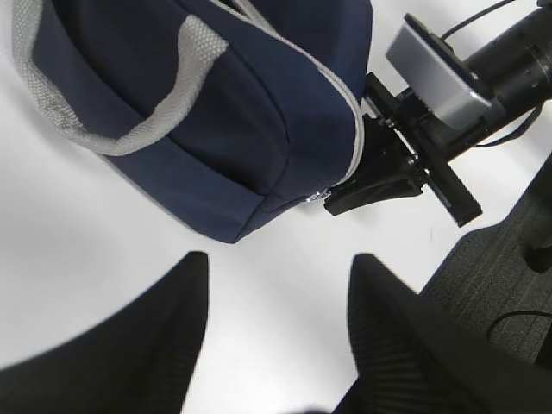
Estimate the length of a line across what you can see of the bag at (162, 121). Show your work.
Real size ≈ 18.3 cm
Edges: (52, 121), (361, 121)
Size in the image = 361 - 52 = 309 px
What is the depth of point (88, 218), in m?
0.344
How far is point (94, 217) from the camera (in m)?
0.345
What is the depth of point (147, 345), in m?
0.070
